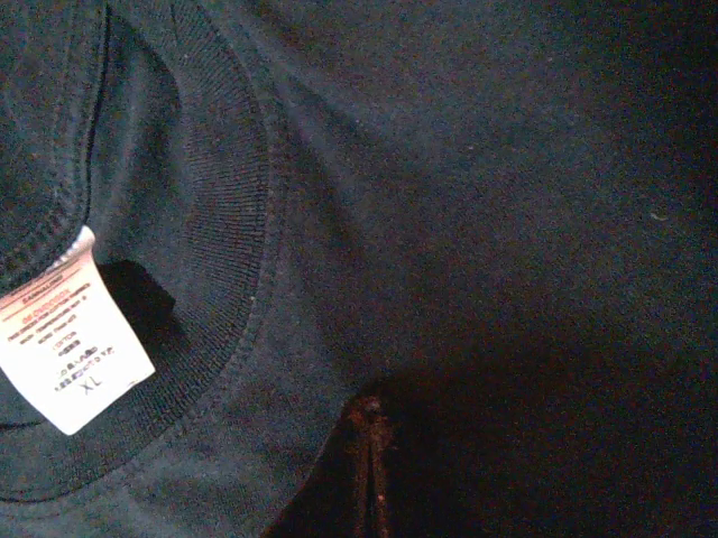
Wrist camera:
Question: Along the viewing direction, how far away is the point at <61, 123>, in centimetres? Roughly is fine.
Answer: It's 18 centimetres away.

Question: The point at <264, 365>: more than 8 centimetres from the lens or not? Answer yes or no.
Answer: Yes.

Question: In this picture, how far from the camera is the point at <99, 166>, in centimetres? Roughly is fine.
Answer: Approximately 18 centimetres.

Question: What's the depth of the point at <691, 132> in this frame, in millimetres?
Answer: About 113 millimetres.

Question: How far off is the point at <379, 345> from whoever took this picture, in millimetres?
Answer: The camera is 142 millimetres from the point at <379, 345>.

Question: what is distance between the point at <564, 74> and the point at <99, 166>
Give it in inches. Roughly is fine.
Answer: Best guess: 7 inches.

